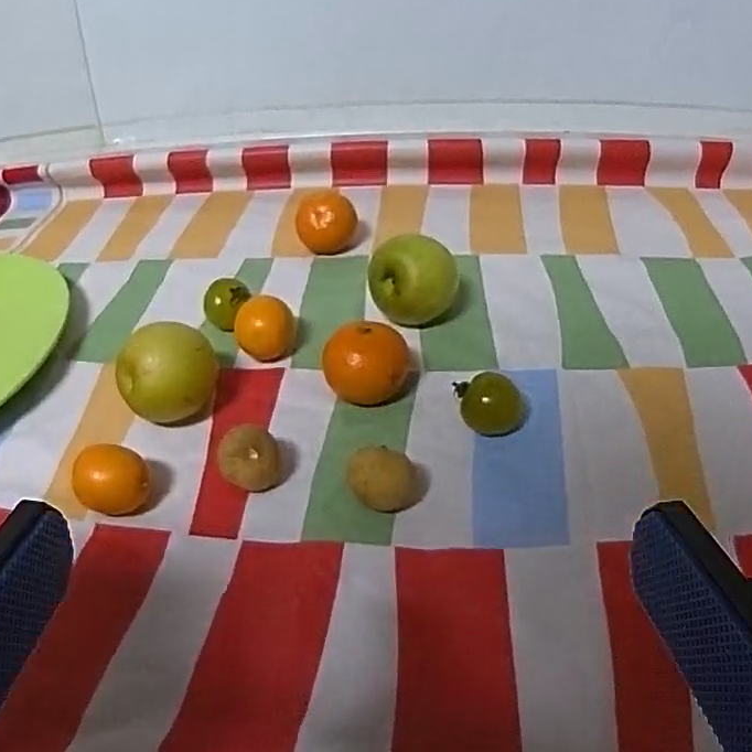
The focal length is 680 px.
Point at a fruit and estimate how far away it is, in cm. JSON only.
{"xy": [167, 367], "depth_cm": 30.5}
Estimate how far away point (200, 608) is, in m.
0.236
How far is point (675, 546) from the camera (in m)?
0.089
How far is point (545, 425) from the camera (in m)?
0.303
